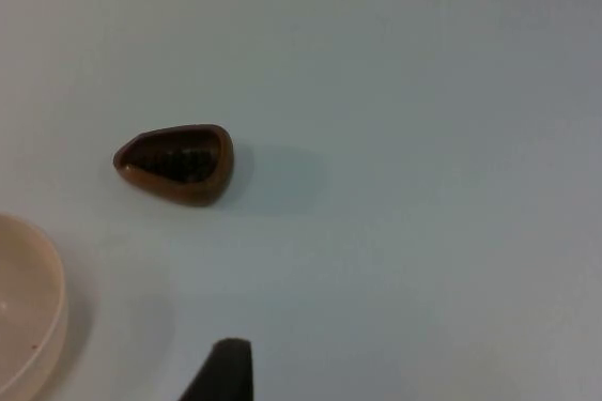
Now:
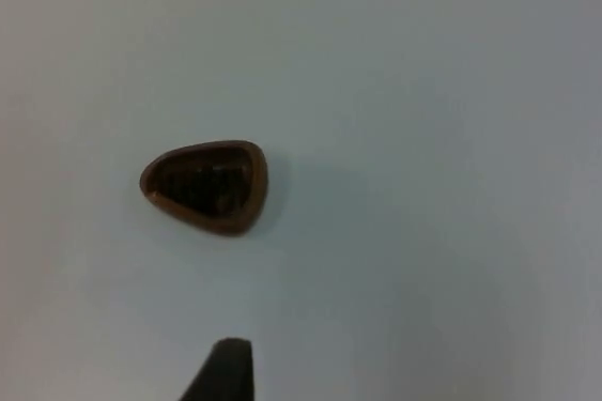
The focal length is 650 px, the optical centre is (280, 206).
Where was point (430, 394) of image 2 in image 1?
[388, 330]
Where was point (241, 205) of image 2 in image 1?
[209, 176]
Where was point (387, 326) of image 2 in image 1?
[347, 276]
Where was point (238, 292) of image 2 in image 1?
[206, 252]
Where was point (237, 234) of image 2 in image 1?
[207, 204]
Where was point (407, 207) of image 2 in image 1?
[362, 182]
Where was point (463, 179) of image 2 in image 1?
[411, 159]
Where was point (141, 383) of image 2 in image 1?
[110, 330]
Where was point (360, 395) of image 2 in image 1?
[323, 333]
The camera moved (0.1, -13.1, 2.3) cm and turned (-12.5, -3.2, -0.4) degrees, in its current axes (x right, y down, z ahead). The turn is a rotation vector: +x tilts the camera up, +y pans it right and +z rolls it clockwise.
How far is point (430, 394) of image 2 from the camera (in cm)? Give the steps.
Same point in image 1: (388, 330)
Lens distortion: small
Without the rotation = (388, 330) rotated by (12.5, 3.2, 0.4) degrees = (423, 188)
Disparity in y = 188 − 394 = -206 px
Pixels from centre = 188 − 206 = -18 px
Depth = (focal length × move down − pixels from centre × move ahead) / disparity = (650 × (-13.1) − (-18) × 2.3) / (-206) = (-8515 − (-41.4)) / (-206) = -8473.6 / (-206) = 41.1 cm
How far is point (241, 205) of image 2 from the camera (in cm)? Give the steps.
Same point in image 1: (209, 176)
Lens distortion: small
Without the rotation = (209, 176) rotated by (12.5, 3.2, 0.4) degrees = (245, 30)
Disparity in y = 30 − 205 = -175 px
Pixels from centre = 30 − 206 = -176 px
Depth = (focal length × move down − pixels from centre × move ahead) / disparity = (650 × (-13.1) − (-176) × 2.3) / (-175) = (-8515 − (-404.8)) / (-175) = -8110.2 / (-175) = 46.3 cm
